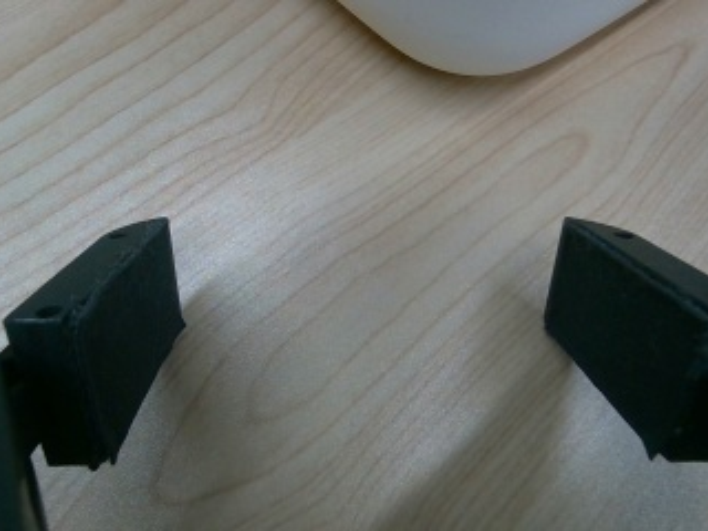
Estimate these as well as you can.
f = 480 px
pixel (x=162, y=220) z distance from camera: 9.1 cm
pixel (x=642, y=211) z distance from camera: 12.0 cm
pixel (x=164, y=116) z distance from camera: 12.4 cm
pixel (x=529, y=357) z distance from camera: 10.3 cm
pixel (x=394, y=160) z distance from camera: 12.2 cm
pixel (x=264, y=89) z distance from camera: 12.9 cm
